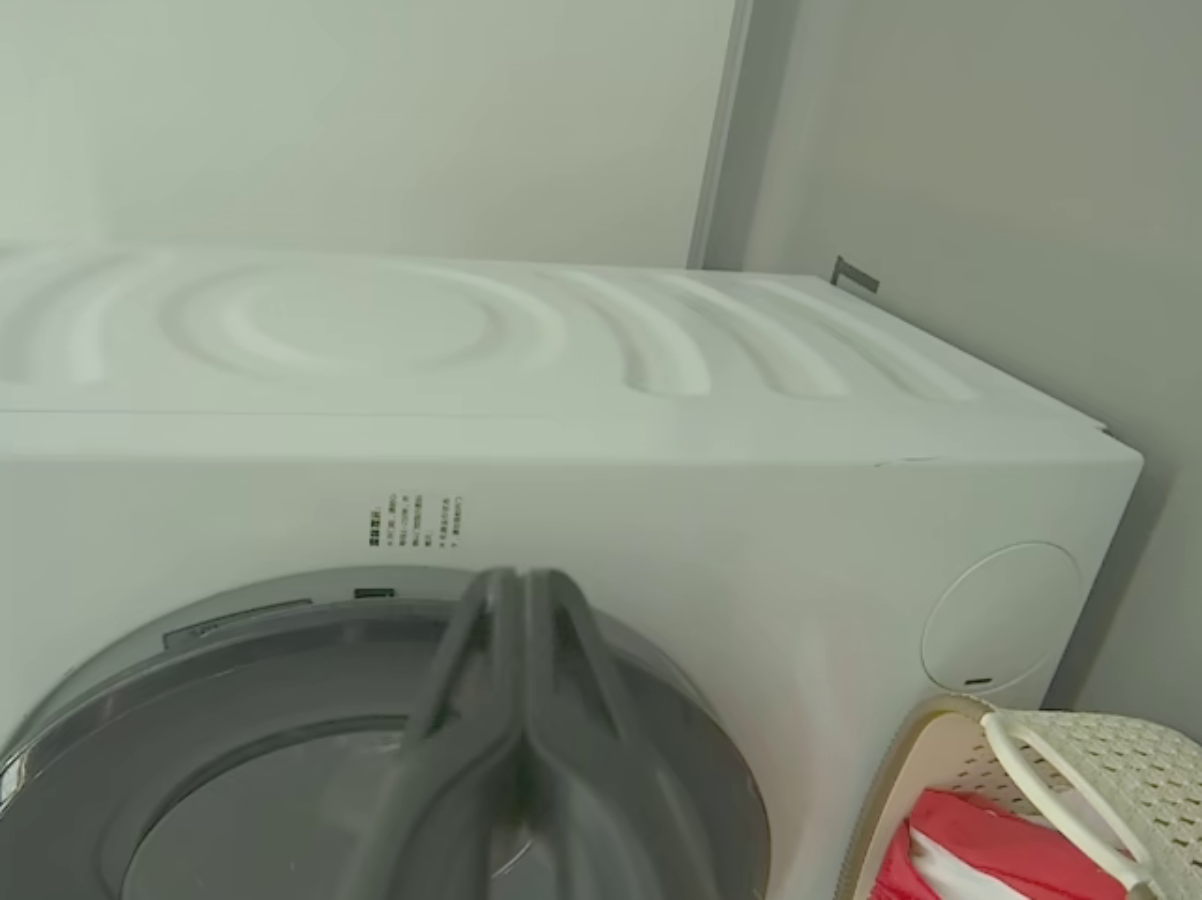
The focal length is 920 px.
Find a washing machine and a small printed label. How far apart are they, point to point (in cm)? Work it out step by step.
Washing machine: at (53, 516), depth ≈ 44.9 cm
Small printed label: at (411, 520), depth ≈ 45.9 cm
Difference in the image plane ≈ 17.4 cm
Depth difference = 45.9 − 44.9 = 1.0 cm
Distance = √(difference in the image plane² + depth difference²) = √(17.4² + 1.0²) = 17.4 cm
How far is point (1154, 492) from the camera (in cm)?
54.4
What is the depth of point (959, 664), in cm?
53.8
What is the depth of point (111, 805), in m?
0.49
